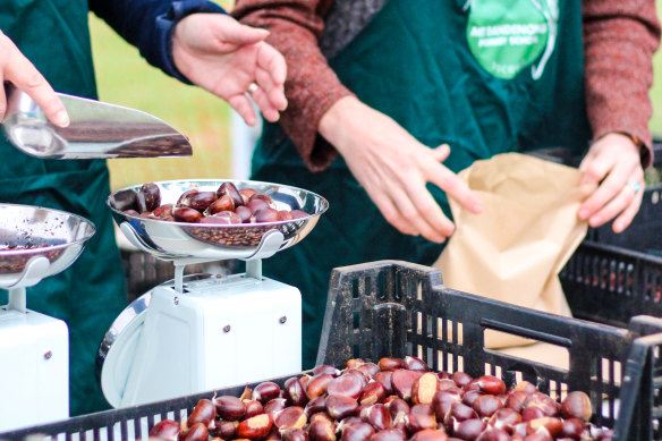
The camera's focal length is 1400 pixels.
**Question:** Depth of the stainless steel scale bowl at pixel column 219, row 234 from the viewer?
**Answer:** about 1.34 m

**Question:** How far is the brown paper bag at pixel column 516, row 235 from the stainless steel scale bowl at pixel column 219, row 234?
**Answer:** about 0.57 m

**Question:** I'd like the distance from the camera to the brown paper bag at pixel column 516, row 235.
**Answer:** about 1.80 m

